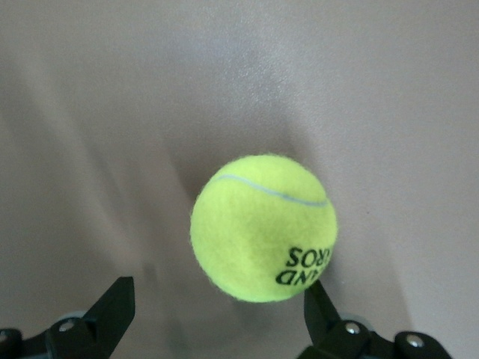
1. Which side of the fingers is the yellow-green tennis ball on, and how far over in mm?
18 mm right
